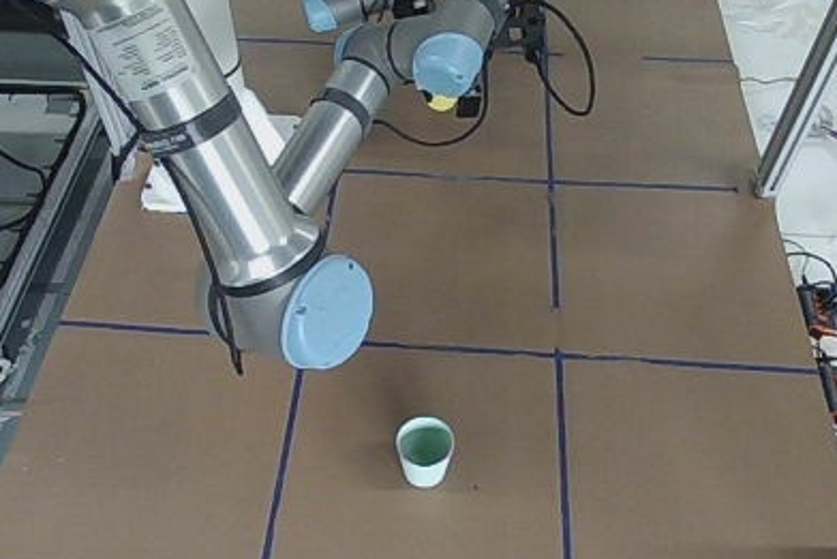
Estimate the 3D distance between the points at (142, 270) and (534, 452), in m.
0.72
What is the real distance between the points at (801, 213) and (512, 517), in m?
0.95
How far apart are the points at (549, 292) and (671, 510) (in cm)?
41.2
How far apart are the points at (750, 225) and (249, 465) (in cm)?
95.7
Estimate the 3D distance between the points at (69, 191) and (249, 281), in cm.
207.4
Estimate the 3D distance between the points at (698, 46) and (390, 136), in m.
0.72
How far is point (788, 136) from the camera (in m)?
1.32
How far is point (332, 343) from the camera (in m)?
0.80
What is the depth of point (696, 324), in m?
1.27
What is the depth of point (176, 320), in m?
1.27
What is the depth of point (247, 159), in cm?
71.5
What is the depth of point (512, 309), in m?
1.29
